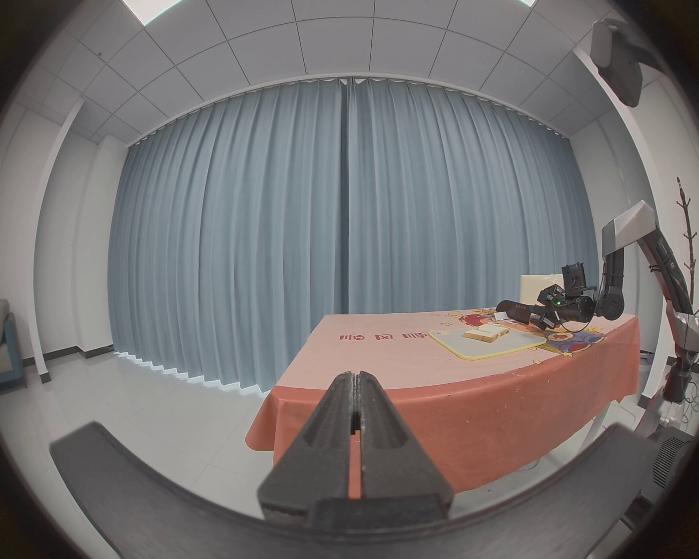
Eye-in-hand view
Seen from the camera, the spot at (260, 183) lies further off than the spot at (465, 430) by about 1.1 metres.
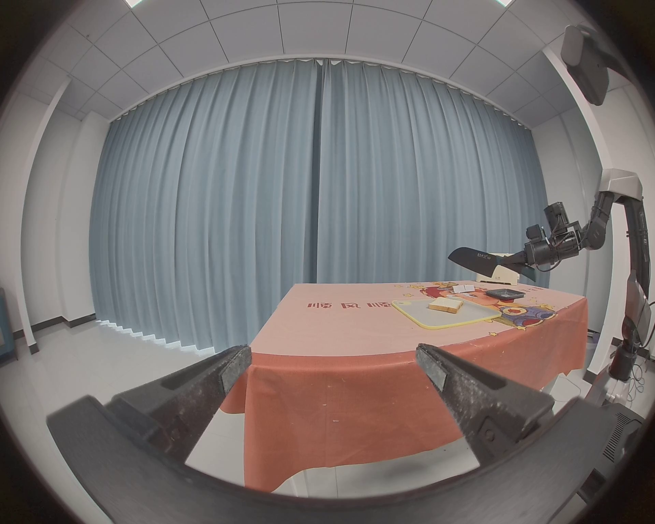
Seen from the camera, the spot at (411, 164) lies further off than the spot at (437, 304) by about 0.8 metres.
